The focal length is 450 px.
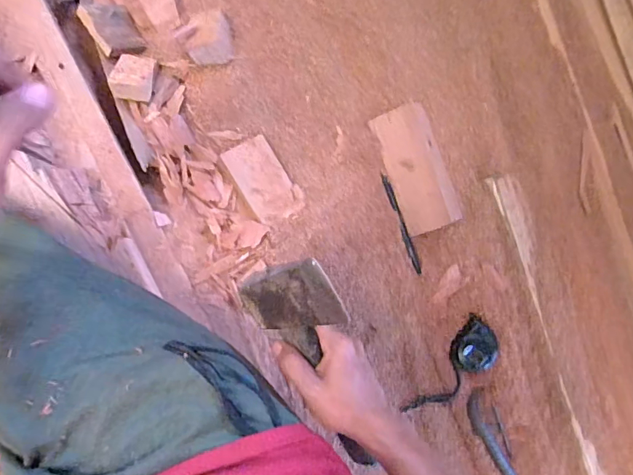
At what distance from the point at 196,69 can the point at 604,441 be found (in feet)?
2.78

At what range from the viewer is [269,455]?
1.205 feet

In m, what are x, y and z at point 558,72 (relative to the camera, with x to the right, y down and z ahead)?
(0.407, -0.277, 0.726)

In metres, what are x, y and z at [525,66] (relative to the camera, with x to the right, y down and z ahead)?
(0.337, -0.276, 0.701)

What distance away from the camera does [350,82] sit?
2.072ft

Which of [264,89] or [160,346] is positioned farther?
[264,89]

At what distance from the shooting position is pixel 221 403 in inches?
14.90

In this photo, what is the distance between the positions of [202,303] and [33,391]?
9.13 inches

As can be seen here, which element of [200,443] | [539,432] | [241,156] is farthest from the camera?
[539,432]

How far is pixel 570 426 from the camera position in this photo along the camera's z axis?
642mm

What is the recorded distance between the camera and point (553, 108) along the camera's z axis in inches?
28.35

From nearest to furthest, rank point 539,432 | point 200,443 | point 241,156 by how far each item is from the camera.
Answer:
point 200,443 → point 241,156 → point 539,432

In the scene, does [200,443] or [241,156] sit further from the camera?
[241,156]

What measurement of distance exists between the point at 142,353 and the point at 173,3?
0.47 meters

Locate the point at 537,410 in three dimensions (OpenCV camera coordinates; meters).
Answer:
(0.328, 0.256, 0.643)

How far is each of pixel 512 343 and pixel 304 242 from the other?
1.103 ft

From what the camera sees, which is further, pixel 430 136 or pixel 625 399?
pixel 625 399

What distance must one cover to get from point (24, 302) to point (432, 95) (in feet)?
1.74

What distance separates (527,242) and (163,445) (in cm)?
55.6

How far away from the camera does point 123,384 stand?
1.193 feet

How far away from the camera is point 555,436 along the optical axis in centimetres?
64.5

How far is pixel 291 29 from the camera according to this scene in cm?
64.5

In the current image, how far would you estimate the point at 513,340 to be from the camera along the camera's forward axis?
0.63 m
